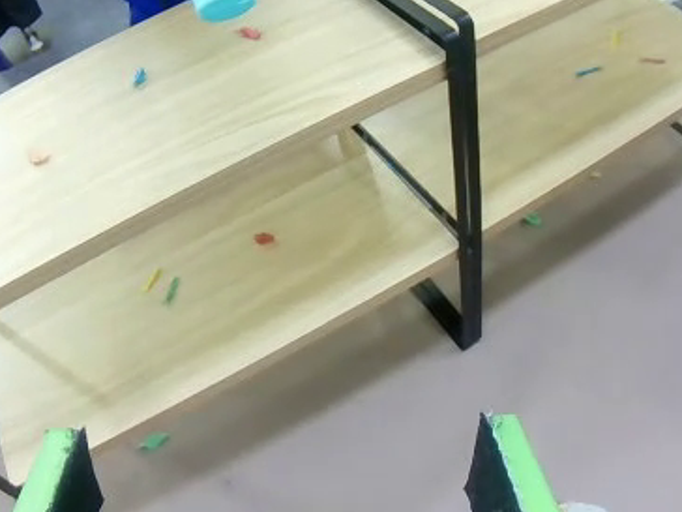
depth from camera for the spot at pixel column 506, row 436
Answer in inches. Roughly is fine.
It's roughly 5in from the lens.

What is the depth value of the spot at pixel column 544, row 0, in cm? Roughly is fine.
Looks like 41cm.

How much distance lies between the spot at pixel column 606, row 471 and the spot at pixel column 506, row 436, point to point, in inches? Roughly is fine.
My estimate is 20in.

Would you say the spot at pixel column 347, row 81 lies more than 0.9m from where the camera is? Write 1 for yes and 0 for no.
0

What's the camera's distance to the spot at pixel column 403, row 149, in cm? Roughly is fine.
I'd say 61cm.

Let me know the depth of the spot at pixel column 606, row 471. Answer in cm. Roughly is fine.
Looks like 56cm.

